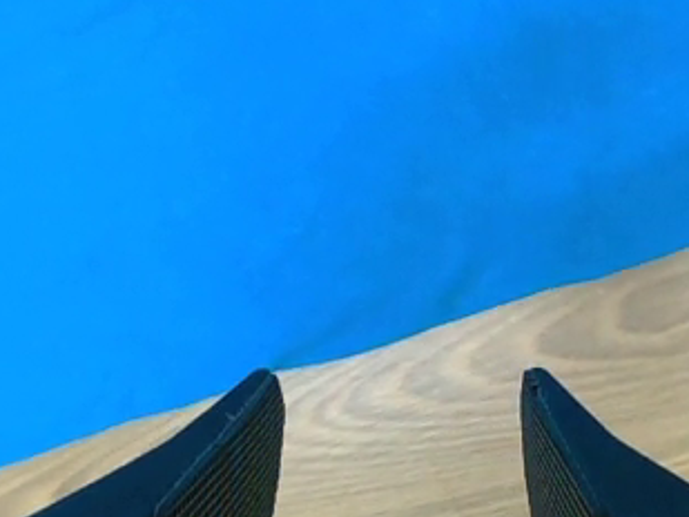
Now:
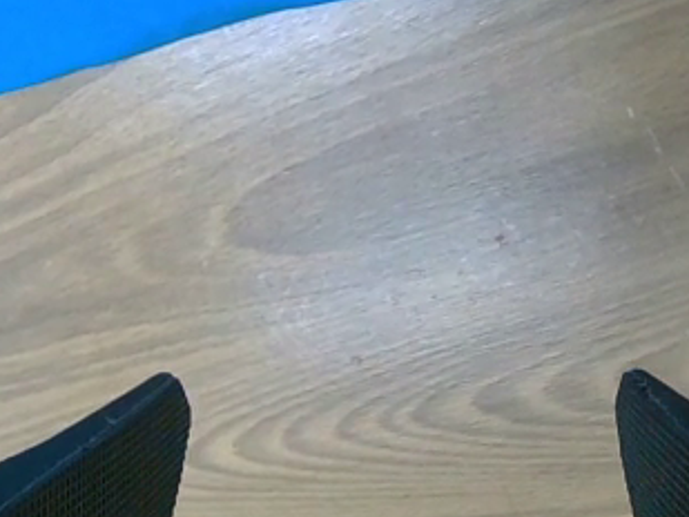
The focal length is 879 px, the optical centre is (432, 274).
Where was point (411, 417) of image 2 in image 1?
[342, 410]
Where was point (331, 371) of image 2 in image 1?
hidden
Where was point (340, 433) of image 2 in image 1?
hidden
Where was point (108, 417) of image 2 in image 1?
on the gripper
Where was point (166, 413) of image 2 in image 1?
on the gripper
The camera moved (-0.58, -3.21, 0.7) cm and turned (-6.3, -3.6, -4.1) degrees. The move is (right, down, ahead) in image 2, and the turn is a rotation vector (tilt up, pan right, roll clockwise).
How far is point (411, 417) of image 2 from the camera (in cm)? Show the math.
Match in image 1: (342, 410)
Lens distortion: small
Corrected for the turn = (342, 410) rotated by (6.3, 3.6, 4.1) degrees = (392, 307)
Disparity in y = 307 − 417 = -110 px
Pixels from centre = 307 − 274 = 33 px
Depth = (focal length × move down − pixels from centre × move ahead) ÷ disparity = (879 × (-3.21) − 33 × 0.7) ÷ (-110) = (-2821.59 − 23.1) ÷ (-110) = -2844.69 ÷ (-110) = 25.9 cm
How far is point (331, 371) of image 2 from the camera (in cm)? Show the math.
Match in image 1: hidden, so can't triangulate
Depth ≈ 26.0 cm
